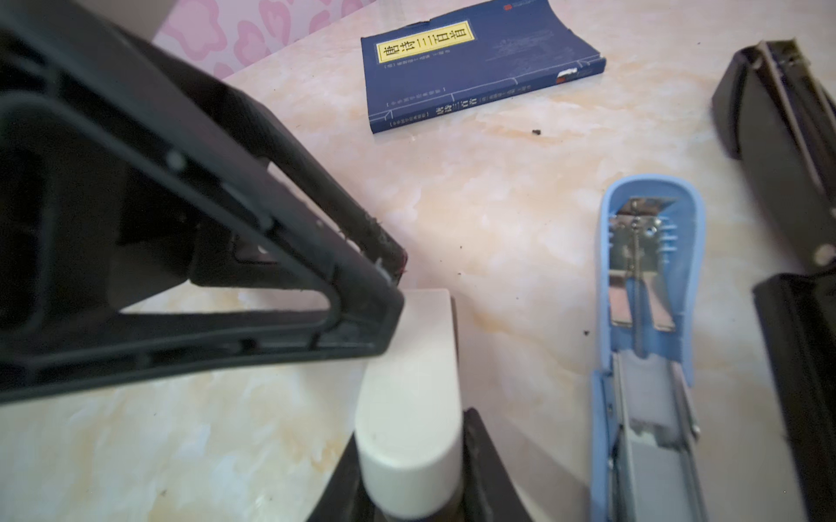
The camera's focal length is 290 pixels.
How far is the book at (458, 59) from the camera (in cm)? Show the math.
Physical size ~ 18.3 cm
Edges: (366, 84), (569, 30)
Size in the image = sqrt((569 - 366)**2 + (84 - 30)**2) = 210 px
Distance = focal length * physical size / size in the image = 290 * 18.3 / 210 = 25.3 cm
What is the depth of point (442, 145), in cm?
20.9
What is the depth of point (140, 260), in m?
0.087
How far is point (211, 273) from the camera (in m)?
0.107
